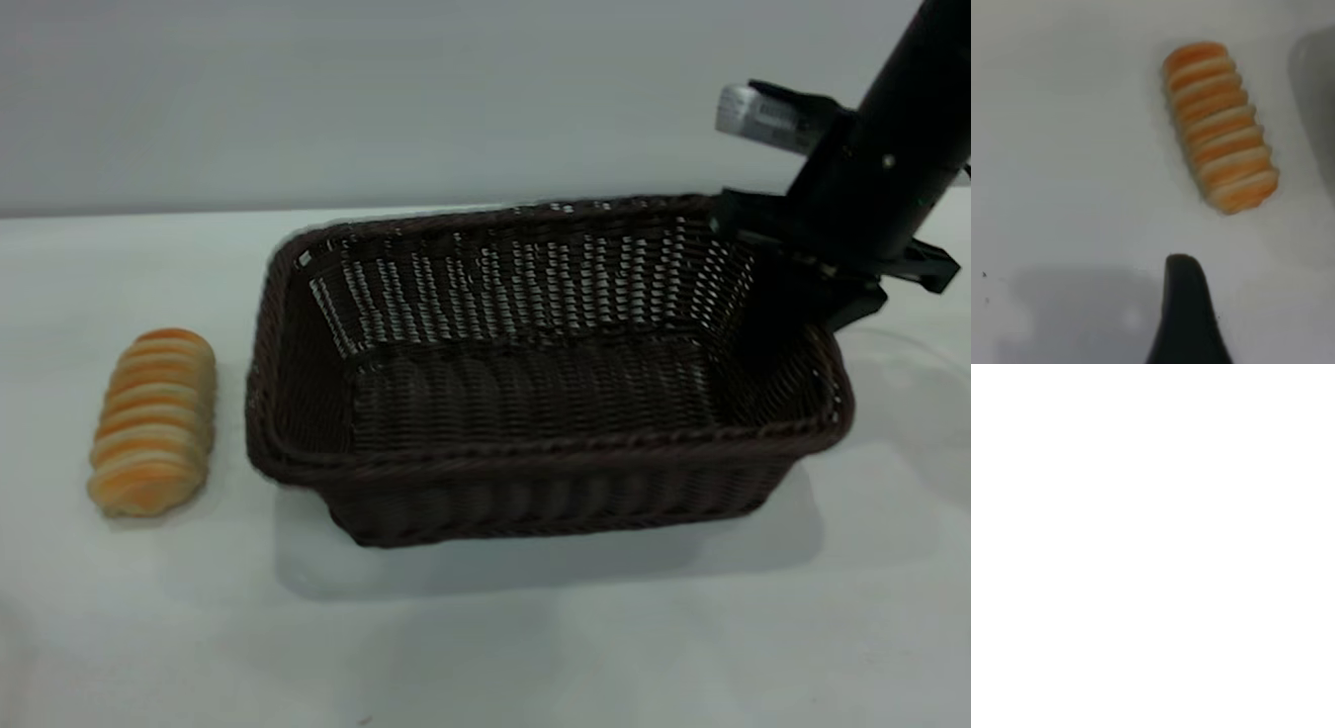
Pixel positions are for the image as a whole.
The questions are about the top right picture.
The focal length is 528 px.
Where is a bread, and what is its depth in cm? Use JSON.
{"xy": [1220, 127], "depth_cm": 43.1}
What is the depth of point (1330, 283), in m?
0.438
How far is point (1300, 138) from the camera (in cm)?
47.1
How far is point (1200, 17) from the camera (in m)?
0.503
